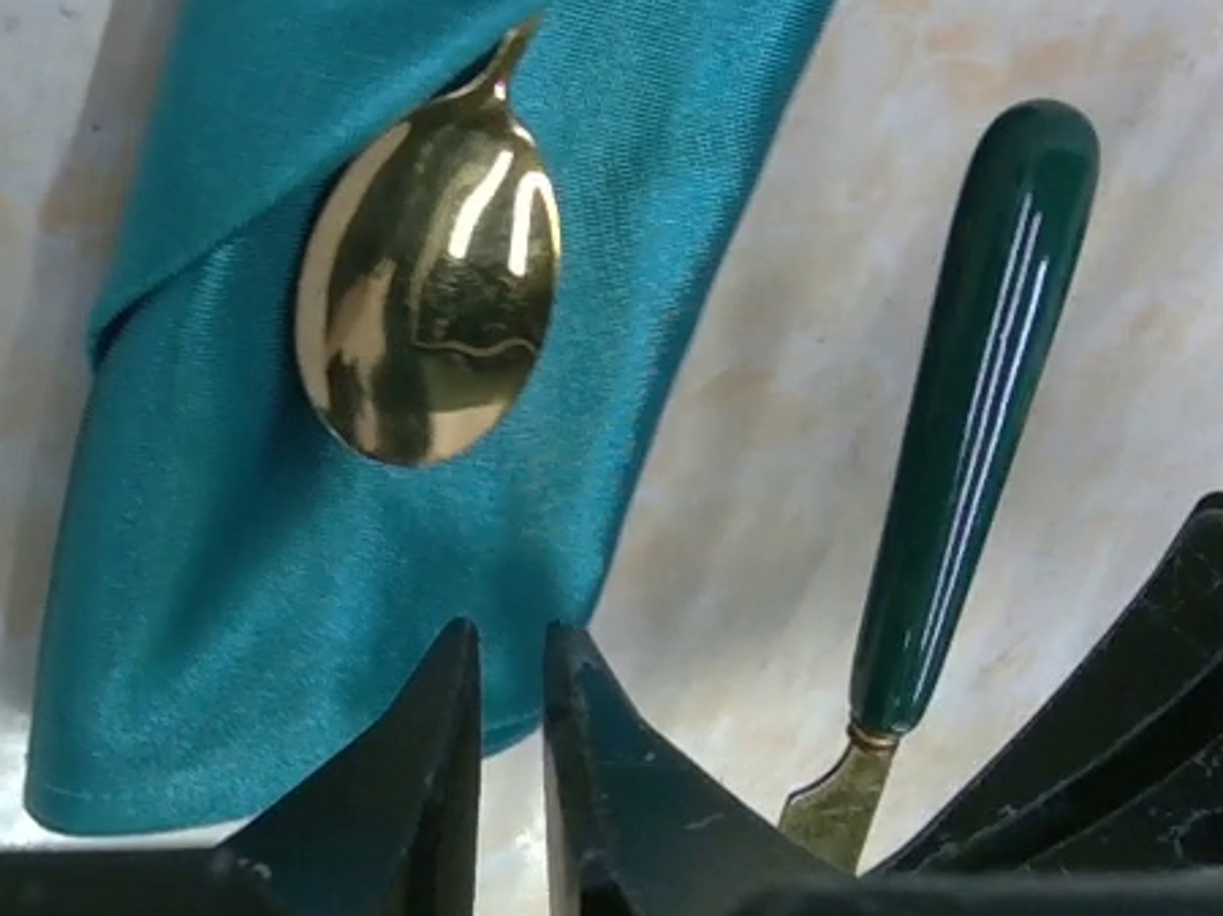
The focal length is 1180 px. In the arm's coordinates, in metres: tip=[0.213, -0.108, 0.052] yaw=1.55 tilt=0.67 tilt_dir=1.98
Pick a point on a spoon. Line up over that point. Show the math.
Spoon: pixel (425, 284)
Where the gripper would land: (397, 543)
Gap right in the picture ≈ 0.005 m
Gap up in the picture ≈ 0.040 m
Picture right, in the arm's axes = (cos(yaw), sin(yaw)) = (cos(1.55), sin(1.55)) = (0.021, 1.000)
Picture up, in the arm's axes = (-sin(yaw), cos(yaw)) = (-1.000, 0.021)
Move = gap right · picture right + gap up · picture up = 0.005 · (0.021, 1.000) + 0.040 · (-1.000, 0.021) = (-0.040, 0.006) m
New position = tip + move = (0.213, -0.108) + (-0.040, 0.006) = (0.173, -0.102) m
Length of the move = √((-0.040)² + 0.006²) = 0.040 m
Lined up before moving (within 0.02 m)? 0.040 ≥ 0.02, so no
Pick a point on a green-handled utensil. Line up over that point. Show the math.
Green-handled utensil: pixel (1025, 194)
Where the gripper would land: (397, 543)
Gap right in the picture ≈ 0.053 m
Gap up in the picture ≈ 0.056 m
Picture right, in the arm's axes = (cos(yaw), sin(yaw)) = (cos(1.55), sin(1.55)) = (0.021, 1.000)
Picture up, in the arm's axes = (-sin(yaw), cos(yaw)) = (-1.000, 0.021)
Move = gap right · picture right + gap up · picture up = 0.053 · (0.021, 1.000) + 0.056 · (-1.000, 0.021) = (-0.055, 0.054) m
New position = tip + move = (0.213, -0.108) + (-0.055, 0.054) = (0.158, -0.054) m
Length of the move = √((-0.055)² + 0.054²) = 0.077 m
Lined up before moving (within 0.02 m)? 0.077 ≥ 0.02, so no
